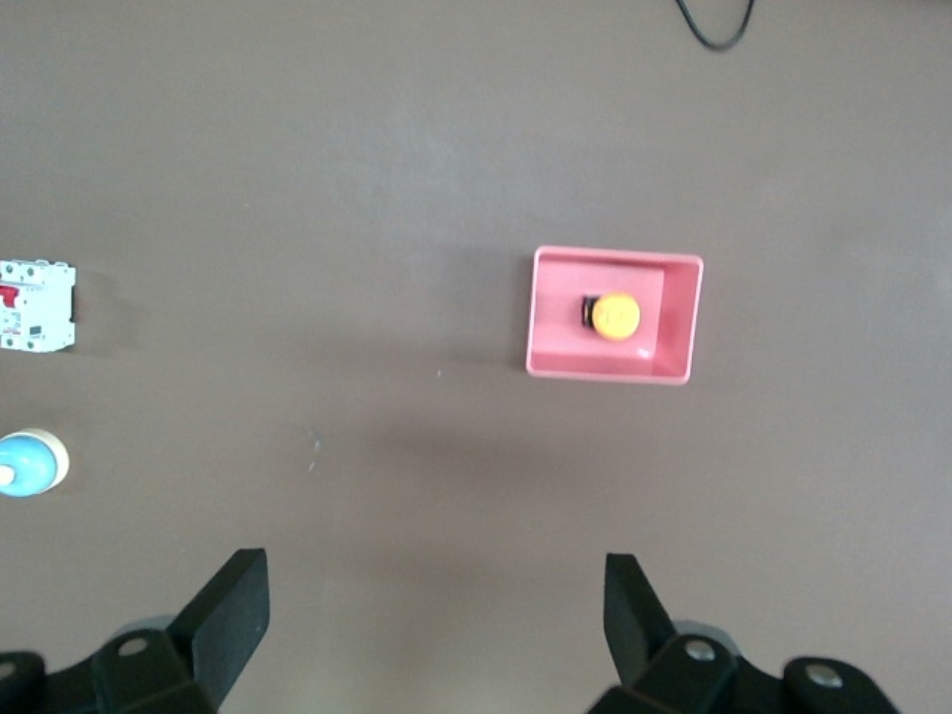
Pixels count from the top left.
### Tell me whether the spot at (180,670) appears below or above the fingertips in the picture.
below

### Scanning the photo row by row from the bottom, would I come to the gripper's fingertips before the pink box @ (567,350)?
yes

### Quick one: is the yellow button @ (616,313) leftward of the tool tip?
no

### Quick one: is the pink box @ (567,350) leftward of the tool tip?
no

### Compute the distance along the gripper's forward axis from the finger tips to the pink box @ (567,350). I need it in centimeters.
40.6 cm

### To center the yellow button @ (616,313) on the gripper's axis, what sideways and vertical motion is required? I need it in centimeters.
13.0 cm right / 6.1 cm up

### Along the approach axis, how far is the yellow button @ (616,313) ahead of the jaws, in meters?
0.332 m

